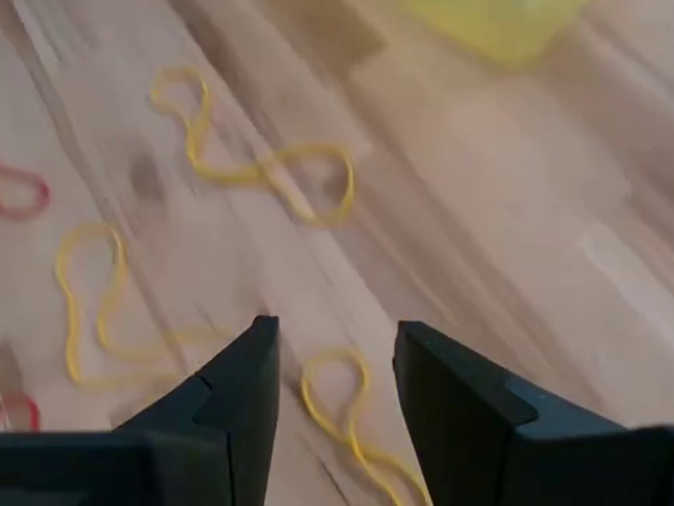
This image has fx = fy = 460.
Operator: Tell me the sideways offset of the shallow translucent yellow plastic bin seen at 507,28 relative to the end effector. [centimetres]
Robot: right: 9.8
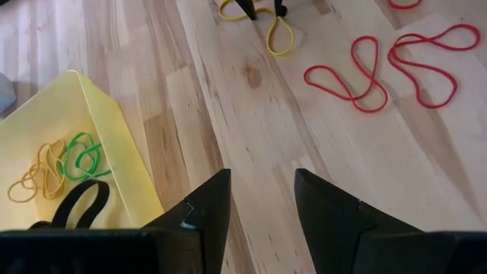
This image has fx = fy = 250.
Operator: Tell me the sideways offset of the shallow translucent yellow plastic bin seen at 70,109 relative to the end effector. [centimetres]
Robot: left: 24.3
